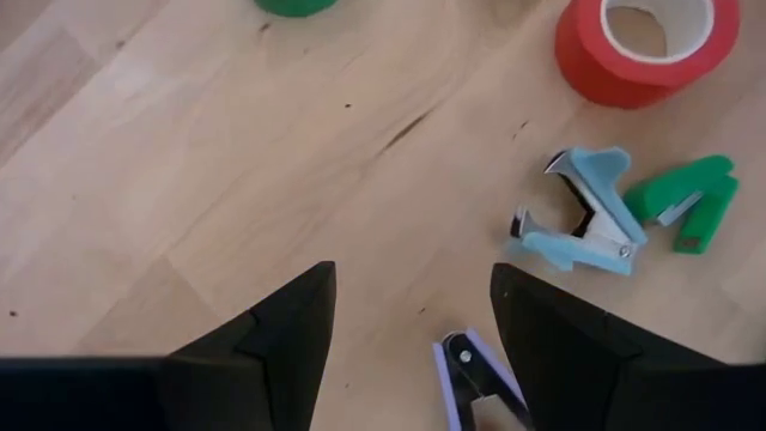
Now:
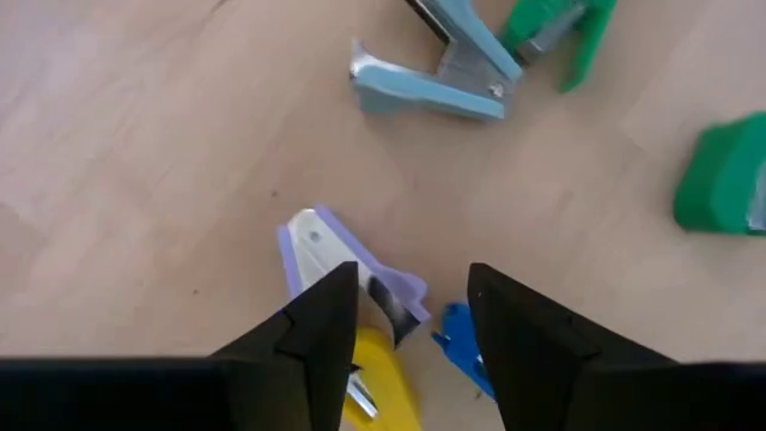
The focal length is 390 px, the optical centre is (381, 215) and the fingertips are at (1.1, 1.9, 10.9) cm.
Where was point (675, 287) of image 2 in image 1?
out of view
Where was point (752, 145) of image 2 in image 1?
out of view
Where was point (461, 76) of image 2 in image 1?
[601, 241]
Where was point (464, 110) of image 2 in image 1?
[601, 269]
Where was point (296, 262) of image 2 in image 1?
[449, 378]
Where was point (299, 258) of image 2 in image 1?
[452, 374]
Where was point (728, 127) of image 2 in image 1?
out of view
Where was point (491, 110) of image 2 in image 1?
[620, 269]
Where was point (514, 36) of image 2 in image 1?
[644, 212]
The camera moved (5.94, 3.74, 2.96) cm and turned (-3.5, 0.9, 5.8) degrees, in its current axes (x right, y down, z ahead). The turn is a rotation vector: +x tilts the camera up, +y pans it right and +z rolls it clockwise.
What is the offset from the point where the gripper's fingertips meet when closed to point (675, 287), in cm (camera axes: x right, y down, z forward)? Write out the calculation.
Match in image 1: out of view, so can't triangulate
Estimated depth ≈ 13.4 cm
Right of the camera = (x - centre x) × depth / focal length = (675 - 381) × 13.4 / 390 = 10.1 cm
Down from the camera = (y - centre y) × depth / focal length = (287 - 215) × 13.4 / 390 = 2.5 cm
From the fingertips = (right, down, depth) - fingertips = (10.1, 2.5, 13.4) - (1.1, 1.9, 10.9) = (9.0, 0.6, 2.5) cm
Would the fingertips close on that exact spot? no
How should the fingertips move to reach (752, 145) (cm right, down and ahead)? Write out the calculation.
Match in image 1: out of view, so can't triangulate
Estimated depth ≈ 11.8 cm
Right of the camera ≈ 11.4 cm
Down from the camera ≈ -2.1 cm
From the fingertips = (right, down, depth) - fingertips = (11.4, -2.1, 11.8) - (1.1, 1.9, 10.9) = (10.3, -4.0, 0.9) cm
Would the fingertips close on that exact spot? no
